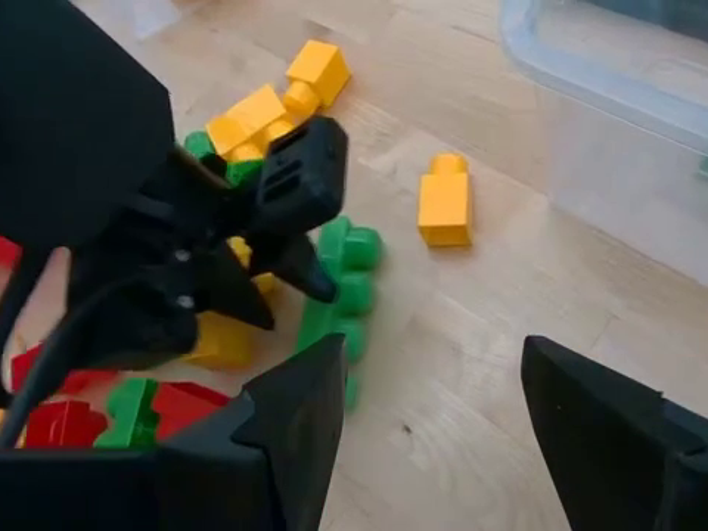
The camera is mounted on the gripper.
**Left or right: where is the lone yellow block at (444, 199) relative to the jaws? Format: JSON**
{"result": "right"}

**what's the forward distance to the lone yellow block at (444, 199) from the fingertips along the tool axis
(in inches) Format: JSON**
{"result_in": 8.0}

